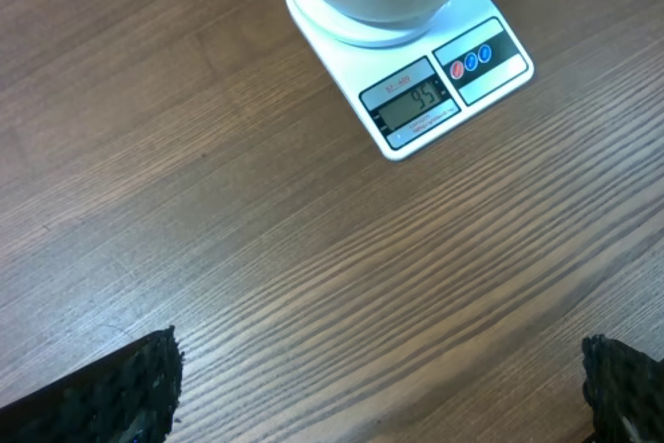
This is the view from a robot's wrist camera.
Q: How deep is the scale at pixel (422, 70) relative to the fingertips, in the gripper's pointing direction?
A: 295 millimeters
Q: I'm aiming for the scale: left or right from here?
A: right
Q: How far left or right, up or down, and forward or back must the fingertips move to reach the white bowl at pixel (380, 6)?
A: 8 millimeters left / 63 millimeters up / 252 millimeters forward
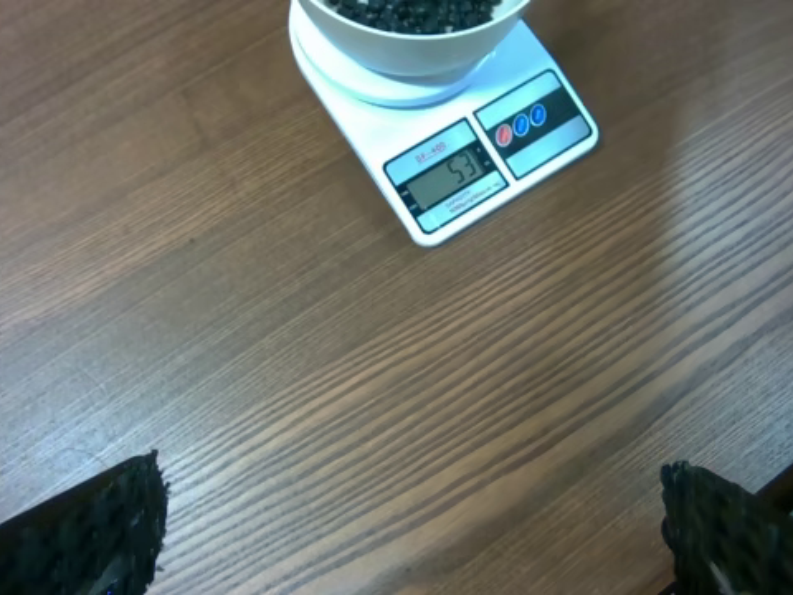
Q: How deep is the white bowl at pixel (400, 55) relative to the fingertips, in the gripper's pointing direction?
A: 252 millimeters
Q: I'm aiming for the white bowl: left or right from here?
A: left
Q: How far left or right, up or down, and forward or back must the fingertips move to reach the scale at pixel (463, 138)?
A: 24 millimeters right / 12 millimeters up / 294 millimeters forward
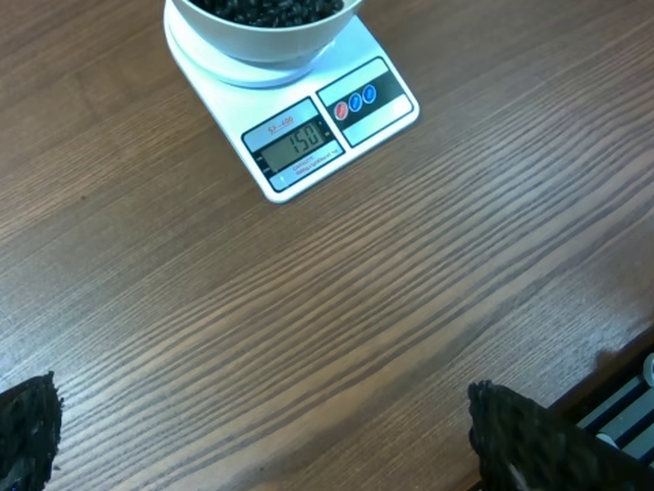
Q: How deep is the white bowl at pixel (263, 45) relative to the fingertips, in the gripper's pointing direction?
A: 252 millimeters
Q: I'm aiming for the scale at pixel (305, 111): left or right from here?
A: right
